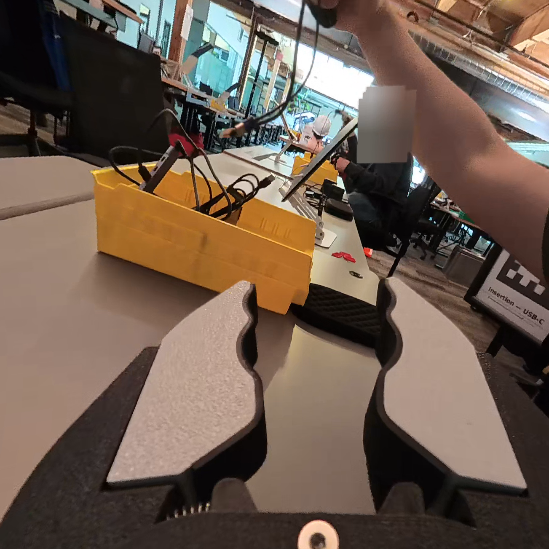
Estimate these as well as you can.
### Ranking the spot at pixel (100,252) and the spot at pixel (93,278) by distance from the camera, which comes out farther?
The spot at pixel (100,252)

### Which sits closer to the camera, the spot at pixel (115,132) or the spot at pixel (65,372), in this frame?
The spot at pixel (65,372)

### Which is closer: the spot at pixel (208,326), the spot at pixel (419,420)?
The spot at pixel (419,420)

### Guess how far the spot at pixel (143,421) is from the lens.
Around 7.3 cm

